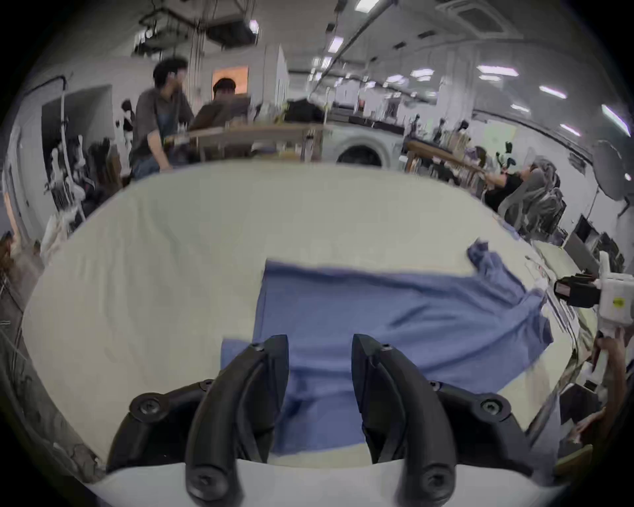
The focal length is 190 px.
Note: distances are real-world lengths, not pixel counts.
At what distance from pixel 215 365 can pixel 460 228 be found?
2.337 feet

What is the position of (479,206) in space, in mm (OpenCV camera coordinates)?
(917, -268, 782)

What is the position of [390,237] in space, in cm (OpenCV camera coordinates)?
(16.4, -3.7, 40.3)

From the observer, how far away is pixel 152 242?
302 millimetres

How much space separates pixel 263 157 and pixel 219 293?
1.59 metres

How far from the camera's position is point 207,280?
260 millimetres

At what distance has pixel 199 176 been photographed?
648 mm

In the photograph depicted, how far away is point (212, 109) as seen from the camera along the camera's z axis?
2.715ft

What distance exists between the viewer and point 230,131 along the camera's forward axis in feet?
2.80

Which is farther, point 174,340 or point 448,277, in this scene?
point 448,277

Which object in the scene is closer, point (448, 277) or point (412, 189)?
point (448, 277)

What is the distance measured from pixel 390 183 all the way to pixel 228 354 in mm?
833

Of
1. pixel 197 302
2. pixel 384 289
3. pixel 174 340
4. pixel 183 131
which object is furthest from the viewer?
pixel 183 131

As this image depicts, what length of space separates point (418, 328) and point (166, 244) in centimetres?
46.7

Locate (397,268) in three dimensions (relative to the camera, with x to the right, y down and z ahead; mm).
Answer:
(147, 27, 326)

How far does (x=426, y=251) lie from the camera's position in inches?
14.90

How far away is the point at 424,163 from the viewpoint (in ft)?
13.81

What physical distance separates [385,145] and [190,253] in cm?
133.4

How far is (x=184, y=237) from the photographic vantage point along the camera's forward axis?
0.33 metres

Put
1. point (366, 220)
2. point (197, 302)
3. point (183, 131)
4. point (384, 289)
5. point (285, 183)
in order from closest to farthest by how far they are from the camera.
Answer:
point (197, 302), point (384, 289), point (366, 220), point (285, 183), point (183, 131)

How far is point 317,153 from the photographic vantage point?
117.4 centimetres

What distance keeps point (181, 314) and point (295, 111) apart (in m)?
1.23
